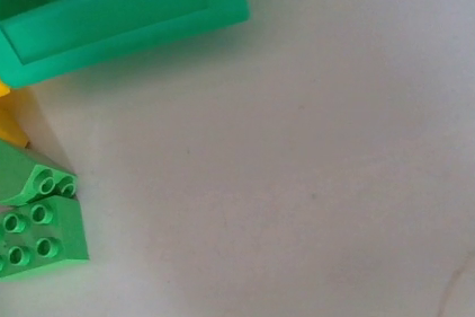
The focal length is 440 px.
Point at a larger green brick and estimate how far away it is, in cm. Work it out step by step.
Pixel: (29, 240)
Edges: (22, 206), (40, 273)
Span in pixels = √((40 - 22)² + (273 - 206)²) = 69 px
Actual span ≈ 3.3 cm
Depth = focal length · actual span / span in pixels = 440 · 3.3 / 69 = 21.0 cm
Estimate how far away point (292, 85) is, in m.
0.202
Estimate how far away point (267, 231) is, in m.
0.197
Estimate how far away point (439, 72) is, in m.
0.185
